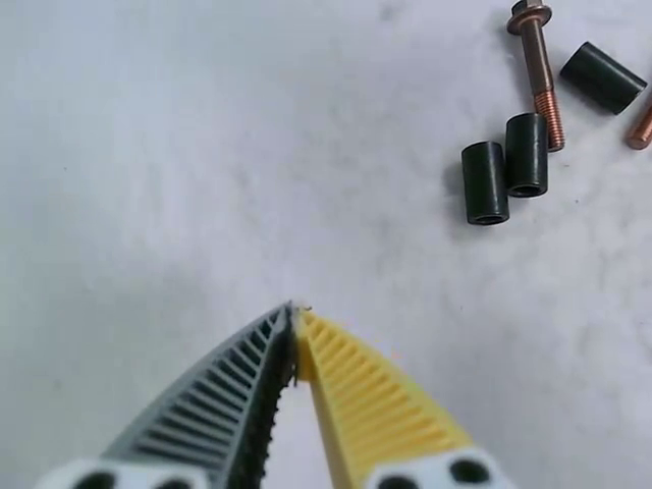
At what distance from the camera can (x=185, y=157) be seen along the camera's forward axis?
224mm

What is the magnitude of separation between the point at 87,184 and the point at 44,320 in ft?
0.22

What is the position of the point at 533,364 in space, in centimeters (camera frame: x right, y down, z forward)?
(8.6, 5.0, 19.4)

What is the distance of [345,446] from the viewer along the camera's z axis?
8.6 cm

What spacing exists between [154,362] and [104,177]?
0.09 metres

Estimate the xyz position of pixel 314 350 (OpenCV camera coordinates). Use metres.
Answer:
(-0.003, 0.026, 0.113)

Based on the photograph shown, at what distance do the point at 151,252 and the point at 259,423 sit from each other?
0.14m

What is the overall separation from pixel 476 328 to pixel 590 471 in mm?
69

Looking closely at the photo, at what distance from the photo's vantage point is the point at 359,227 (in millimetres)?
211

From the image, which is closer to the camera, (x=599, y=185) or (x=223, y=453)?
(x=223, y=453)

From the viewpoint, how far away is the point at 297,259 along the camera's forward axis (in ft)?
0.69

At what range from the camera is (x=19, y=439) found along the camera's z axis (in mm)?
196

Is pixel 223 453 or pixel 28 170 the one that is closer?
pixel 223 453

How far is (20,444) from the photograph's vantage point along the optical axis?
0.643 ft

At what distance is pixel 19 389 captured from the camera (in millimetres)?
202

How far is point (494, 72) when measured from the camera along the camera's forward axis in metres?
0.23

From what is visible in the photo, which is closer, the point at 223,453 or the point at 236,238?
the point at 223,453

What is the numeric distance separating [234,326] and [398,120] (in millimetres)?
124

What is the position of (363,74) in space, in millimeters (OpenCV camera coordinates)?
(18, -85, 229)

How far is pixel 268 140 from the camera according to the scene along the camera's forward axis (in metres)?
0.22

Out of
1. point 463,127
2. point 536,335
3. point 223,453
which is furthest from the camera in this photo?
point 463,127

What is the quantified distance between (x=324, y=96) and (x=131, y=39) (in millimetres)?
107

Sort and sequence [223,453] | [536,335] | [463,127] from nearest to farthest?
1. [223,453]
2. [536,335]
3. [463,127]
